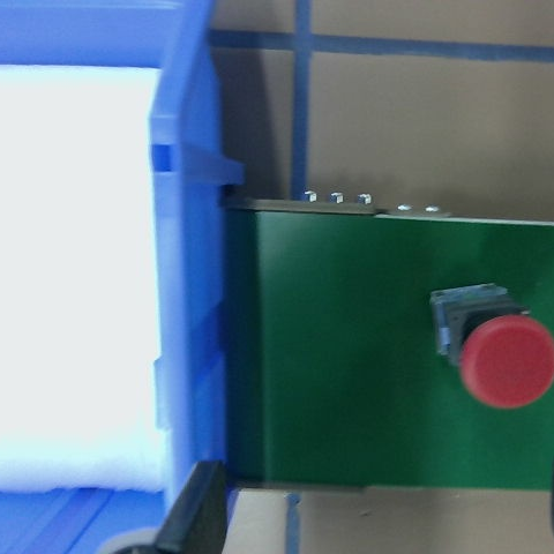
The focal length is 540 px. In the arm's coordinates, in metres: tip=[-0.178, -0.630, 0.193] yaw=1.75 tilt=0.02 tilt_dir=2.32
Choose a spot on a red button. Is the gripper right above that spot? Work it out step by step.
Red button: pixel (509, 358)
Spot straight below the gripper: (364, 363)
Error right in the picture ~ 0.060 m
Error up in the picture ~ 0.016 m
Picture right, in the arm's axes = (cos(yaw), sin(yaw)) = (cos(1.75), sin(1.75)) = (-0.178, 0.984)
Picture up, in the arm's axes = (-sin(yaw), cos(yaw)) = (-0.984, -0.178)
Move = error right * picture right + error up * picture up = 0.060 * (-0.178, 0.984) + 0.016 * (-0.984, -0.178) = (-0.026, 0.056) m
New position = tip + move = (-0.178, -0.630) + (-0.026, 0.056) = (-0.204, -0.574) m
Length of the move = sqrt((-0.026)**2 + 0.056**2) = 0.062 m
Lined up (within 0.02 m)? 0.062 >= 0.02, so no
